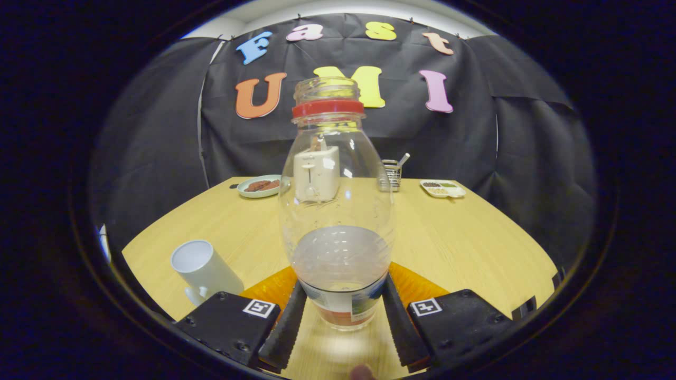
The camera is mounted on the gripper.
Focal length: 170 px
[request] Is pixel (326, 278) nearer than 5 cm to the camera or not? Yes or no?
[reply] no
[request] What is the depth value of pixel (293, 130) (centimetres)?
[reply] ~74.2 cm
[request] Which object has the greater depth, pixel (240, 99) or pixel (299, 233)?
[reply] pixel (240, 99)
[request] how far is it pixel (222, 150) to pixel (240, 99)
I need it in centimetres.
[reply] ~36.4 cm
[request] Give me the depth of pixel (222, 150). I need it in centimetres.
[reply] ~80.9 cm
[request] Let me know the depth of pixel (236, 91). I need it in centimetres.
[reply] ~67.0 cm
